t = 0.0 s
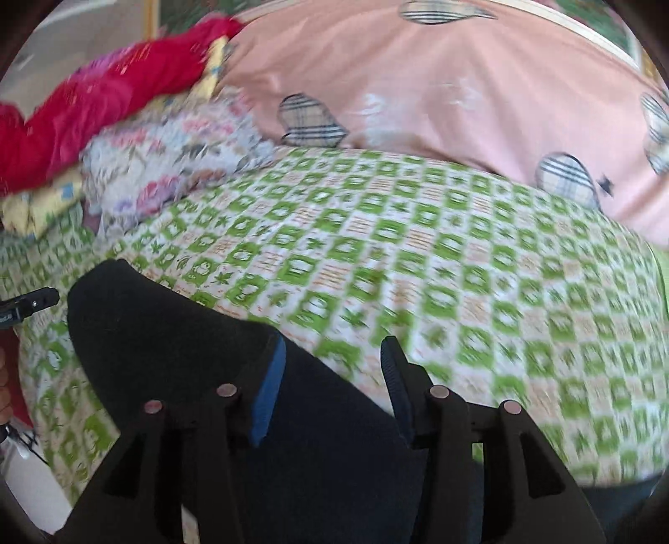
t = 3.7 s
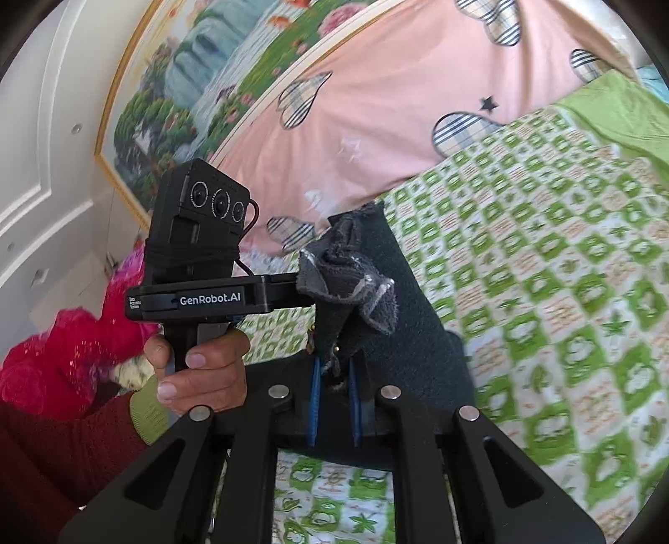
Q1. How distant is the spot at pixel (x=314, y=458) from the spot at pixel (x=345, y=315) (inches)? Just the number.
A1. 9.2

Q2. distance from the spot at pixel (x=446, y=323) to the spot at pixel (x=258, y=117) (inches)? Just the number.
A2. 30.5

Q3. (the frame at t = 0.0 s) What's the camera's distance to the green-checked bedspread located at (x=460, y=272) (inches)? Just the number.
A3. 10.9

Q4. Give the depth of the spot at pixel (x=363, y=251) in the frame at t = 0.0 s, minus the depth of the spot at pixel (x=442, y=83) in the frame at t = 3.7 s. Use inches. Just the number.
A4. -4.7

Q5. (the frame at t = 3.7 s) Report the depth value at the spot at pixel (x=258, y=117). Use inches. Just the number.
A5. 26.5

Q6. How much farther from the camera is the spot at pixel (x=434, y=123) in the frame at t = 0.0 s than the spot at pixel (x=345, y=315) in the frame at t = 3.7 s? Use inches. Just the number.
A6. 10.8

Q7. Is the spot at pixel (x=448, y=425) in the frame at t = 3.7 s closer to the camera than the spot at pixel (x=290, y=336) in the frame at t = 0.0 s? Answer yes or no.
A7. yes

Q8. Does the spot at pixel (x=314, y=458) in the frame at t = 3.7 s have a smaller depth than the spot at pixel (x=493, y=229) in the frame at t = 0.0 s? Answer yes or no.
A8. yes

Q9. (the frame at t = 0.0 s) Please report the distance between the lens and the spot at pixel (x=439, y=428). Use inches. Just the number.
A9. 2.4

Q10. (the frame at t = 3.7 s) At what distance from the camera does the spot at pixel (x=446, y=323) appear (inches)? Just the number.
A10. 10.7

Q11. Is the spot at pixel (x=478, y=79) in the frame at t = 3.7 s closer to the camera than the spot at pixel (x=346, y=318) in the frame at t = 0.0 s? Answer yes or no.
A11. no

